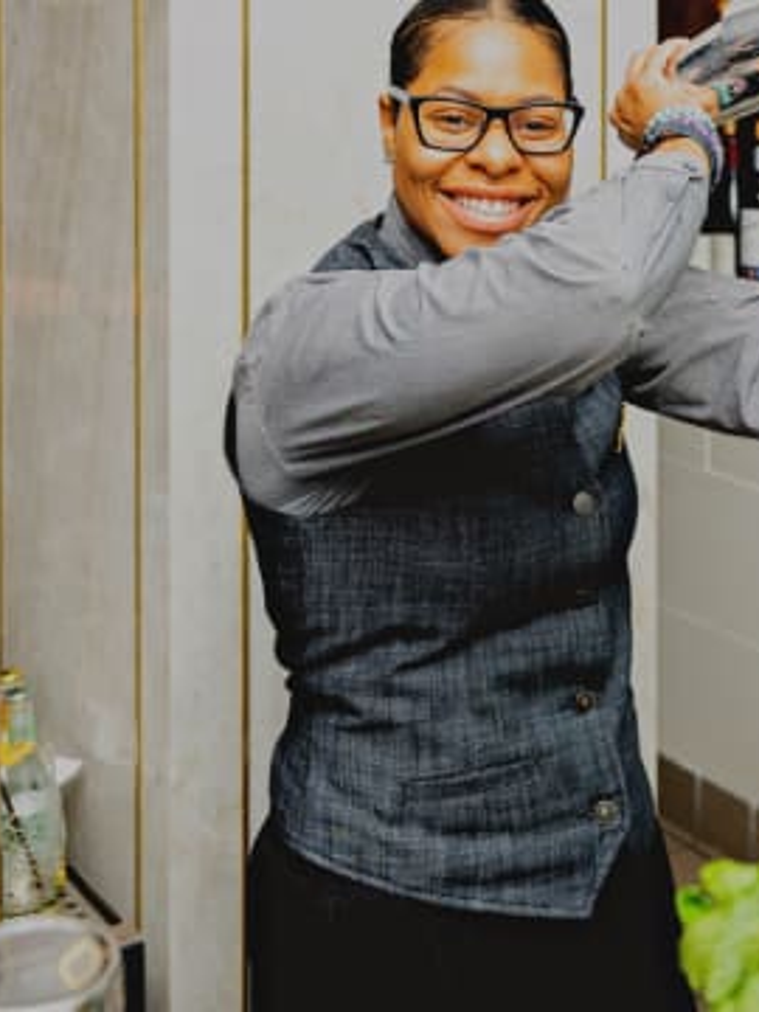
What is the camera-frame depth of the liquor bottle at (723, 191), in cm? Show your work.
Edges: (722, 125), (723, 275)
Real size across the view ≈ 30.3 cm
Size in pixels = √((723 - 722)² + (275 - 125)²) = 150 px
Focal length ≈ 1700 px
Distance = focal length × real size / size in pixels = 1700 × 30.3 / 150 = 343.4 cm
